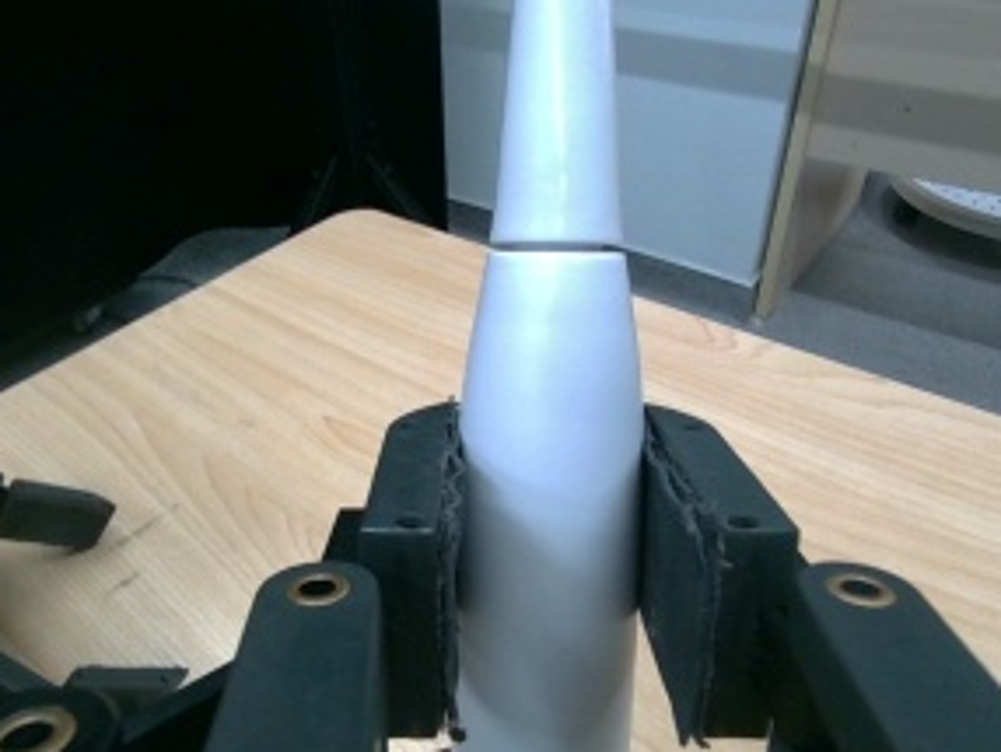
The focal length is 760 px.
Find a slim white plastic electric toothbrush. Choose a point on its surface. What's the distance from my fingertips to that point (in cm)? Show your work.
Where the fingertips would meet: at (542, 463), depth ≈ 11.2 cm
Slim white plastic electric toothbrush: at (547, 508), depth ≈ 8.9 cm
Forward = object depth - fingertip depth = 8.9 - 11.2 = -2.3 cm
Right of the fingertips ≈ -0.1 cm
Down from the fingertips ≈ 0.4 cm
Total distance = √(forward² + right² + down²) = √((-2.3)² + (-0.1)² + 0.4²) = 2.3 cm
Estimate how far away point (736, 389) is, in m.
0.38
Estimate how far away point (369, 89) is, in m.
1.36
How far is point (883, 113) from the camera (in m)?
1.14
